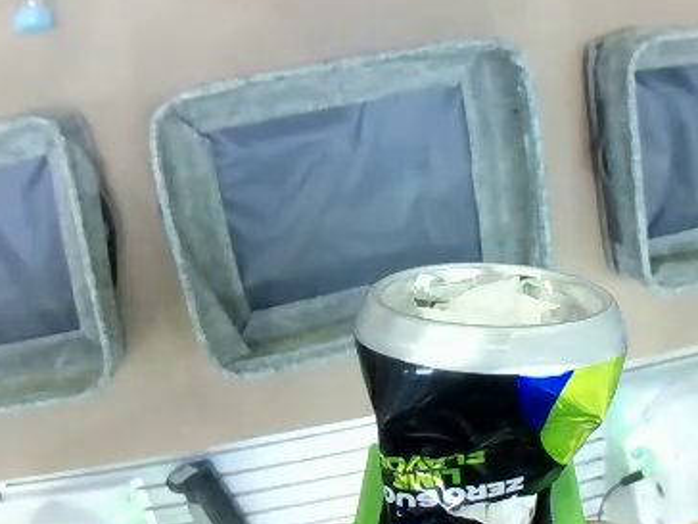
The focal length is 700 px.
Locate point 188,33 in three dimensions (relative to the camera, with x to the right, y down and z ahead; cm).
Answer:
(-13.4, -18.7, 54.4)

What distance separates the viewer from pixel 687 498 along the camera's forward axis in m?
0.742

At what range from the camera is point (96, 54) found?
54.1cm

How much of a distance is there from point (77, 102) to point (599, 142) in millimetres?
449

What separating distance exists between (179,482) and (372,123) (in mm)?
468

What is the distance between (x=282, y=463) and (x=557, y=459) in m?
0.729

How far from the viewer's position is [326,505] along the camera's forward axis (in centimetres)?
81.4

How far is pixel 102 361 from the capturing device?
56.3 cm

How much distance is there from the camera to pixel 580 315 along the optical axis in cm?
11.2

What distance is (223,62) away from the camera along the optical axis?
0.552 m

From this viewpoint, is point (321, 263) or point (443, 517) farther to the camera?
point (321, 263)

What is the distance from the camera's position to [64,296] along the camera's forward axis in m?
0.579

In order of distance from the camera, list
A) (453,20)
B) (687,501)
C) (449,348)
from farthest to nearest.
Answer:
(687,501)
(453,20)
(449,348)

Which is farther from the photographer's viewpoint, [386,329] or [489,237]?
[489,237]

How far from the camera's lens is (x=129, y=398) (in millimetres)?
611

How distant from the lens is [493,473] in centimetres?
10.9

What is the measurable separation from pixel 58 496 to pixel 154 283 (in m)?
0.373

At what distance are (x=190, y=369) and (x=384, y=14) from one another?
0.350 metres

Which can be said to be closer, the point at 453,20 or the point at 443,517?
the point at 443,517

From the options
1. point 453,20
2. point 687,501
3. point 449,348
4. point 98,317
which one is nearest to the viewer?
point 449,348

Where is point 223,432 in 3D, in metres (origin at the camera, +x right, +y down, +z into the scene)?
(-0.119, 0.156, 0.627)

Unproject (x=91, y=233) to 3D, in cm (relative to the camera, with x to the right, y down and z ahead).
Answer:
(-20.0, -2.4, 51.4)

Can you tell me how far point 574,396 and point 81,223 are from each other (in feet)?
1.517
